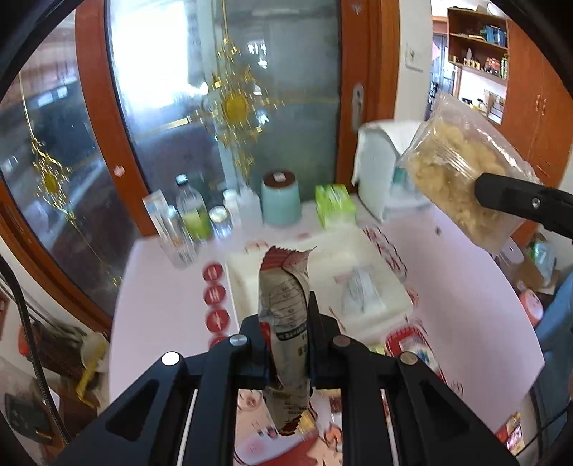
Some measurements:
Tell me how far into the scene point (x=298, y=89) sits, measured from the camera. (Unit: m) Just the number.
0.471

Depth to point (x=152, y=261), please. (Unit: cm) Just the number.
55.5

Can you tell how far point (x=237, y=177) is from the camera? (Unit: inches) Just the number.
24.0

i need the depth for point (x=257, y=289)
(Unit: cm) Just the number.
47.8

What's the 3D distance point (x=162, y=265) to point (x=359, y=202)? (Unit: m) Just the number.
0.633

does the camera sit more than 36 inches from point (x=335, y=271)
No

